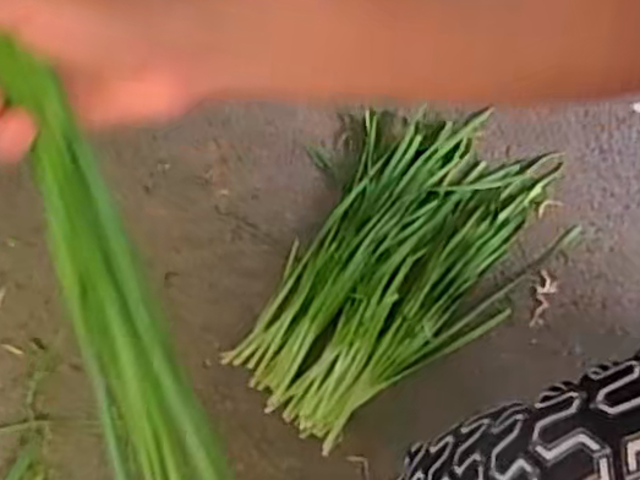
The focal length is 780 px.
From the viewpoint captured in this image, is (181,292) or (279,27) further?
(181,292)

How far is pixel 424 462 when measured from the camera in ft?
1.402

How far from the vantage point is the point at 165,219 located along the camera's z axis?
33.16 inches

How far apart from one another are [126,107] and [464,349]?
551 mm

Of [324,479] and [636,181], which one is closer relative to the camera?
[324,479]

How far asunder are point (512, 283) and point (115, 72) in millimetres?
618

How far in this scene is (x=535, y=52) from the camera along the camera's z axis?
32.4 cm

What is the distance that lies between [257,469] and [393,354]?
17.1 centimetres

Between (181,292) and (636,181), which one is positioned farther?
(636,181)

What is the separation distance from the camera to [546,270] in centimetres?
85.0

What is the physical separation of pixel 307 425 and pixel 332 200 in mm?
274

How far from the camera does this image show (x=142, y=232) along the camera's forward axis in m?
0.831

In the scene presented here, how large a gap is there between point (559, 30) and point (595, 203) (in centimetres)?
63.2

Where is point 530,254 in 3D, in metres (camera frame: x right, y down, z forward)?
(0.233, 0.016, 0.861)

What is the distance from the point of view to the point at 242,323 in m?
0.801

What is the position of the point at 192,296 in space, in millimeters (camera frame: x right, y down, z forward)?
(-131, 59, 803)

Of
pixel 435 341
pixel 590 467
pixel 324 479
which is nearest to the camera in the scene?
pixel 590 467

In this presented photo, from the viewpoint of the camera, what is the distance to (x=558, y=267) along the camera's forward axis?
2.801 feet

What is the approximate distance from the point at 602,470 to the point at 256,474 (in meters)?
0.464

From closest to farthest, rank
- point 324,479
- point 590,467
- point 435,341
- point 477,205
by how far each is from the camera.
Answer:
point 590,467, point 324,479, point 435,341, point 477,205

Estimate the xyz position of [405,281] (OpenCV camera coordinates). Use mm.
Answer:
(89, 42, 807)

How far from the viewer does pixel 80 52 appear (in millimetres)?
288

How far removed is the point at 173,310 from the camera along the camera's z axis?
80.1cm
